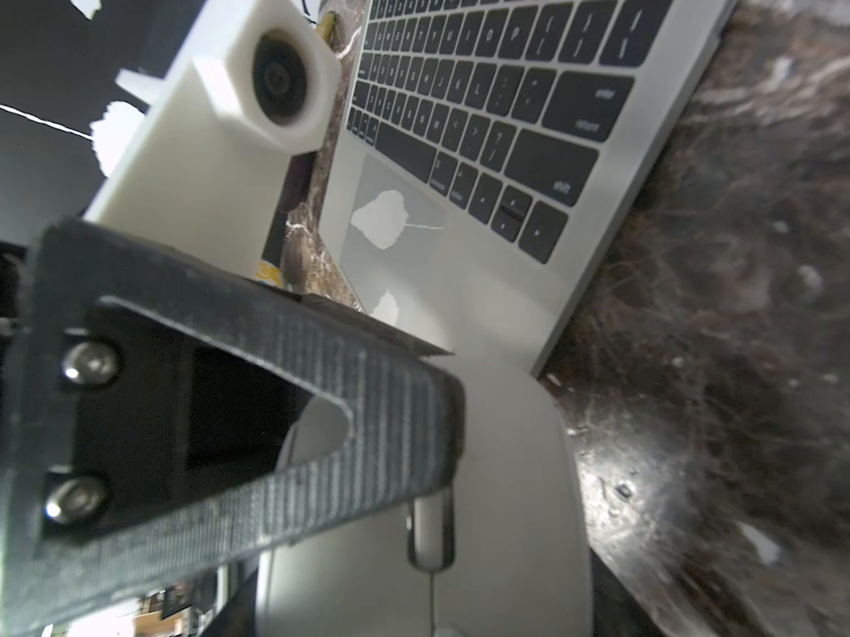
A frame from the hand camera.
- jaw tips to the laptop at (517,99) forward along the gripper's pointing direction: 11 cm.
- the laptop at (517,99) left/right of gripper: Right.
